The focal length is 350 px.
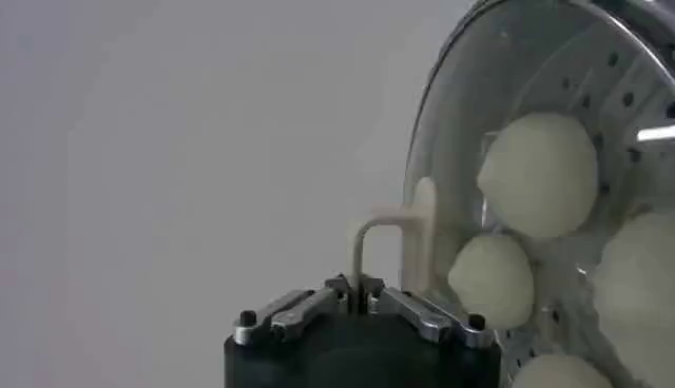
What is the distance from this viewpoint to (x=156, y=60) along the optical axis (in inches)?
19.68

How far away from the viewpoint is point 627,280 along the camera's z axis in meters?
0.133

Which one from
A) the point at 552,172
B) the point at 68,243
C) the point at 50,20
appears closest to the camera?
the point at 552,172

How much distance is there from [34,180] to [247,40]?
40.0 centimetres

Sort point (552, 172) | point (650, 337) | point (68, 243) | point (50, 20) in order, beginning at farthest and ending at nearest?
point (68, 243) > point (50, 20) > point (552, 172) > point (650, 337)

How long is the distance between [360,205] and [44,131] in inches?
19.54

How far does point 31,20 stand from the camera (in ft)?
1.639

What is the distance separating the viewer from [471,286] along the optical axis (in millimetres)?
267

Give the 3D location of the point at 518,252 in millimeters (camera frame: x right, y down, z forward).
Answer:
(138, 44, 260)

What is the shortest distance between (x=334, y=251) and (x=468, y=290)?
30.7 centimetres

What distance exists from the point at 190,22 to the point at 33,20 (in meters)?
0.227

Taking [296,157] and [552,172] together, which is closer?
[552,172]

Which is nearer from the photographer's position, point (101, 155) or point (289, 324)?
point (289, 324)

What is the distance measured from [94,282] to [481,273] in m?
0.586

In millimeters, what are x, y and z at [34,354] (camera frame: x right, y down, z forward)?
(-493, 263, 568)

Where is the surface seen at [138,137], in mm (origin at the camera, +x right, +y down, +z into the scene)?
(-295, -85, 519)

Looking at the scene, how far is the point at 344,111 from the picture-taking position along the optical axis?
1.746 feet

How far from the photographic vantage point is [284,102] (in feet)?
1.705

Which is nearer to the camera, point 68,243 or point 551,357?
point 551,357

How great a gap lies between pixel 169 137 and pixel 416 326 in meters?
0.493

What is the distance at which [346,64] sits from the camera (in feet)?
1.700

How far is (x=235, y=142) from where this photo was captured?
521mm

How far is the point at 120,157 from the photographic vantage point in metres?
0.531
